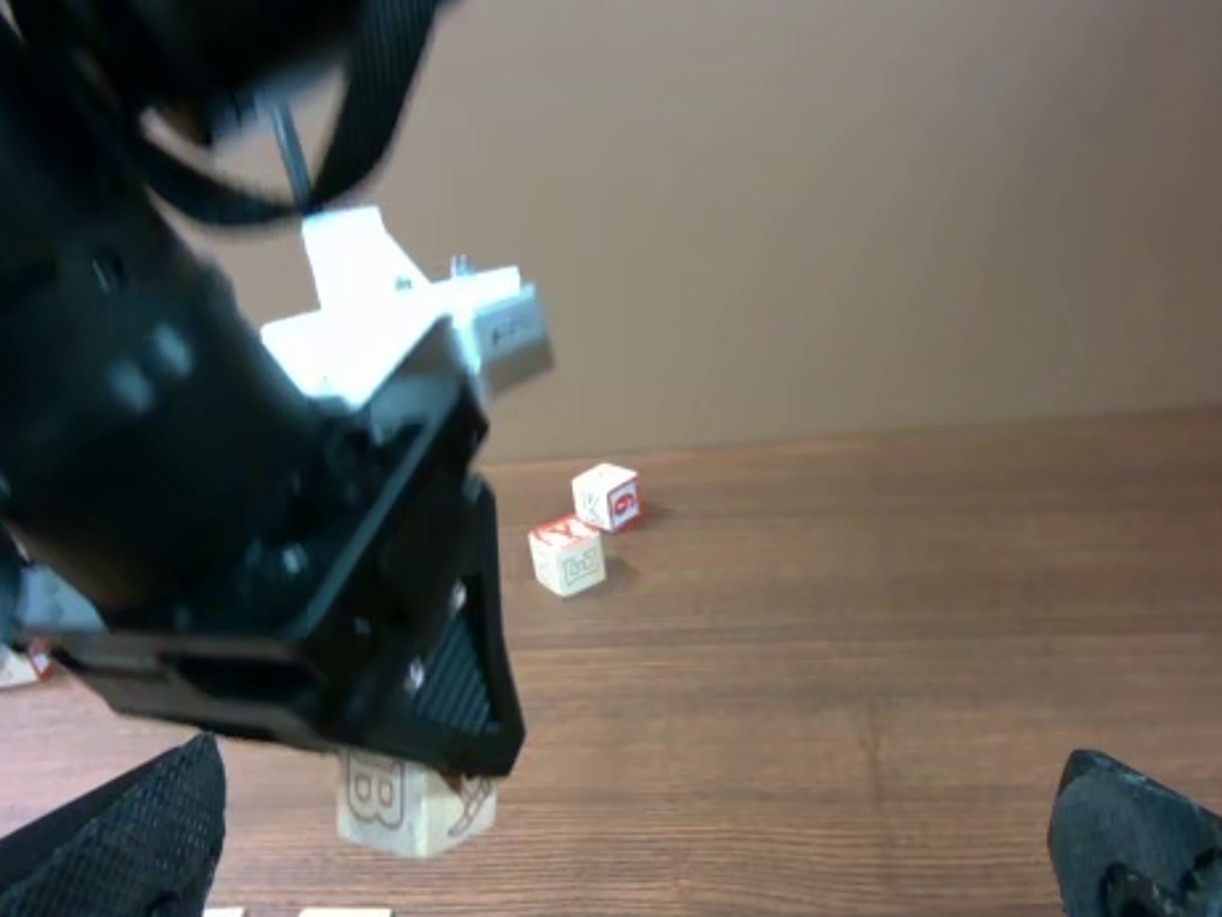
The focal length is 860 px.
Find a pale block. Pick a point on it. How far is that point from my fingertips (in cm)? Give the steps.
Where the fingertips would meet: at (636, 790), depth ≈ 9.5 cm
Pale block: at (568, 552), depth ≈ 46.5 cm
Ahead = object depth - fingertip depth = 46.5 - 9.5 = 37.0 cm
Right of the fingertips ≈ -3.8 cm
Down from the fingertips ≈ 0.7 cm
Straight-line distance = √(ahead² + right² + down²) = √(37.0² + (-3.8)² + 0.7²) = 37.2 cm
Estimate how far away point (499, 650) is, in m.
0.202
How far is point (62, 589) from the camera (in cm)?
15.7
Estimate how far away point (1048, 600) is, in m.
0.417
